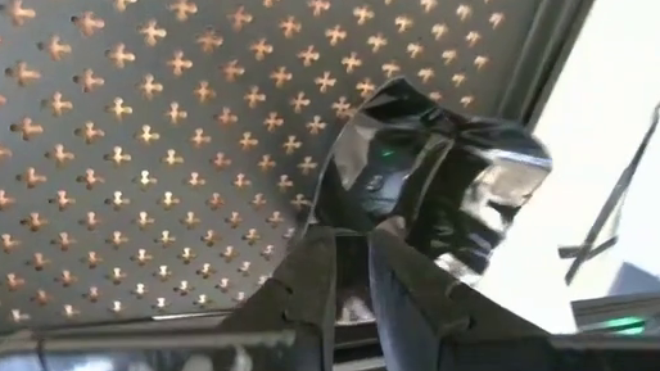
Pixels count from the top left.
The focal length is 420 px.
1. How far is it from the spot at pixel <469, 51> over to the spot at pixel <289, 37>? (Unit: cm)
My estimate is 7.2 centimetres.
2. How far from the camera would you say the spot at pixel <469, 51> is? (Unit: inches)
6.3 inches from the camera.
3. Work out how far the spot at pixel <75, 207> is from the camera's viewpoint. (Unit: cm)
Approximately 13.4 centimetres.
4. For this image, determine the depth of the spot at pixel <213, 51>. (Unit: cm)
The depth is 12.6 centimetres.
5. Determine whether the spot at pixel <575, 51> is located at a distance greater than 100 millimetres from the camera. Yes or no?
yes
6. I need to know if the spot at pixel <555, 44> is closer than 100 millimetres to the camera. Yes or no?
no
